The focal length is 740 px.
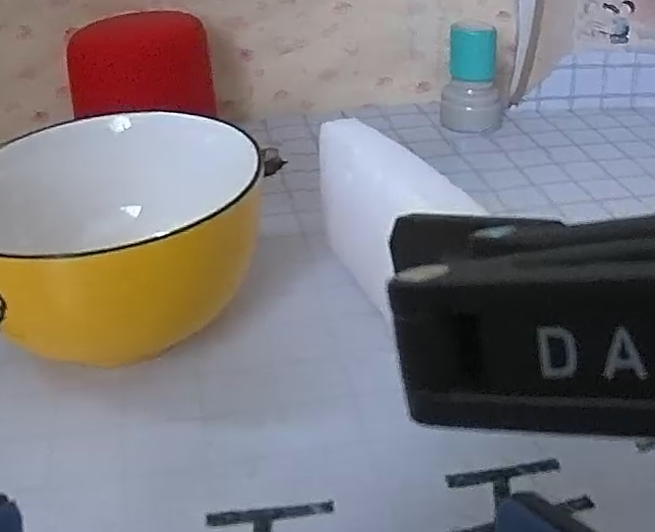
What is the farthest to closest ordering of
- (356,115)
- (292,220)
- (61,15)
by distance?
1. (356,115)
2. (61,15)
3. (292,220)

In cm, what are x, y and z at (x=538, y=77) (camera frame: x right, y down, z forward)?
(13.7, -12.2, 44.6)

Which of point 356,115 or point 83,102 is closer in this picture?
point 83,102

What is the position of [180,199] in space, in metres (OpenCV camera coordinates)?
(-0.057, -0.026, 0.279)

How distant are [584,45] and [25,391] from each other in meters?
0.388

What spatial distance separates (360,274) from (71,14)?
0.808ft

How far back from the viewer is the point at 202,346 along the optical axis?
0.262 meters

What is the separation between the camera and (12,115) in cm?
41.6

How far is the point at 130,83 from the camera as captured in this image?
0.353 meters

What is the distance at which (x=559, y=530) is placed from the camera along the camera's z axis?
102 mm

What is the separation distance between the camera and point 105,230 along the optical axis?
28.3 centimetres

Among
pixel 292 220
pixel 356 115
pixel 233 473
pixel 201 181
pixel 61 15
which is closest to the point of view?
pixel 233 473

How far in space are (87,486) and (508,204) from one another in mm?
239

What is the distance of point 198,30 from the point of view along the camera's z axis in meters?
0.370

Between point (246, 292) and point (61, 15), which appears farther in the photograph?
point (61, 15)

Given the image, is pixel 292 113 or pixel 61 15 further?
pixel 292 113

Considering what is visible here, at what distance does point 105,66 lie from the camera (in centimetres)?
34.8

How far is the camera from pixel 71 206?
0.913 ft

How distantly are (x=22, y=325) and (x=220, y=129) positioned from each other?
0.106 metres

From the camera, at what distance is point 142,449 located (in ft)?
0.719

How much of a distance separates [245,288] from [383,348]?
0.065 metres

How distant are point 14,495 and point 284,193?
0.209 m

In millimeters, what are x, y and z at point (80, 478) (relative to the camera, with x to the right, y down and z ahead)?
(-76, 65, 208)
